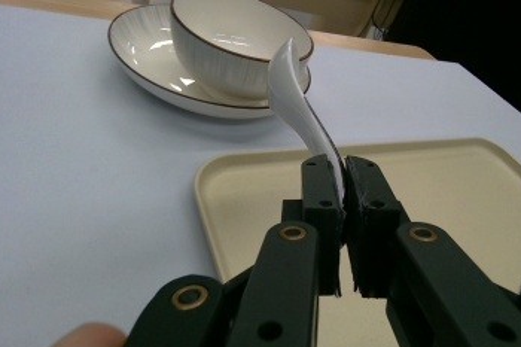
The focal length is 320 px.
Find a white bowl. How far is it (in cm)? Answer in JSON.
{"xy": [229, 33], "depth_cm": 29.8}
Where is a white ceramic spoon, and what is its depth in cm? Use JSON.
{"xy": [291, 107], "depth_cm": 14.4}
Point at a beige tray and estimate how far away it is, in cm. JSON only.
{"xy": [463, 188], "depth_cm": 32.9}
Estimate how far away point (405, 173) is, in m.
0.31
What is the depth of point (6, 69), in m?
0.24
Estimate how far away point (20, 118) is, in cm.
21.4
